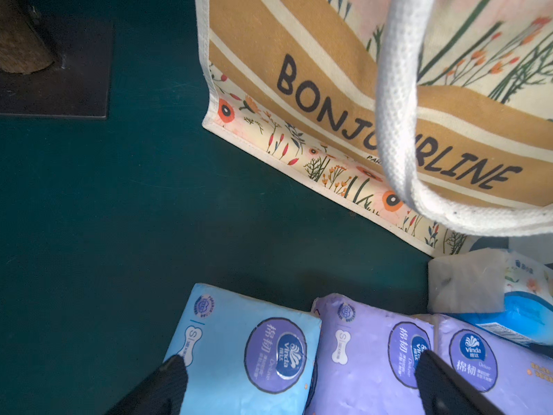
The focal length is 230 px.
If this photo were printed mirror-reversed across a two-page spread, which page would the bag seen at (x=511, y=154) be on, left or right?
left
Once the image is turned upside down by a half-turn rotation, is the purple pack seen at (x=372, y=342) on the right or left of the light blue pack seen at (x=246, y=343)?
left
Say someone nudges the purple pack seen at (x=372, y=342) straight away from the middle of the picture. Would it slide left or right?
right
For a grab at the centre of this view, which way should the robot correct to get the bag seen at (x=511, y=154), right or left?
right
